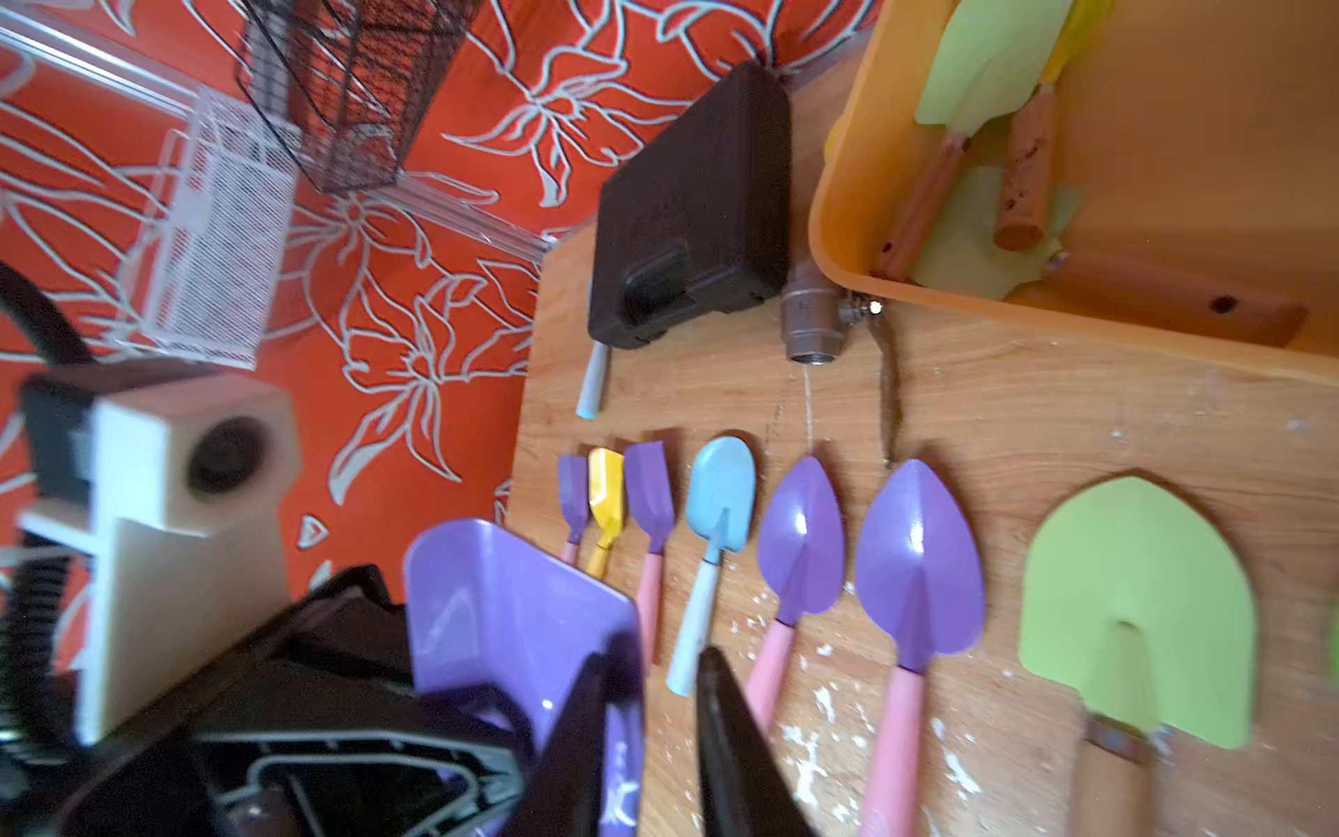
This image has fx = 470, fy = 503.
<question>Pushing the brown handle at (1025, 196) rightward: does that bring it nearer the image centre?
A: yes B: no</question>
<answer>B</answer>
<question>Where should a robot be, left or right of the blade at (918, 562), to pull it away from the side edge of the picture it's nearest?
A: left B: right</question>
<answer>A</answer>
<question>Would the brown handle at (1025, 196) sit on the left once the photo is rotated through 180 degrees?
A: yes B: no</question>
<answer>A</answer>
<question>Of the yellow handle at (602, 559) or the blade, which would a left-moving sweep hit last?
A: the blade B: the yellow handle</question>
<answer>B</answer>
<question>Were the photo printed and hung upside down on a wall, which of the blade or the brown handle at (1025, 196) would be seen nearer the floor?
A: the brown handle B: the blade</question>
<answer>A</answer>
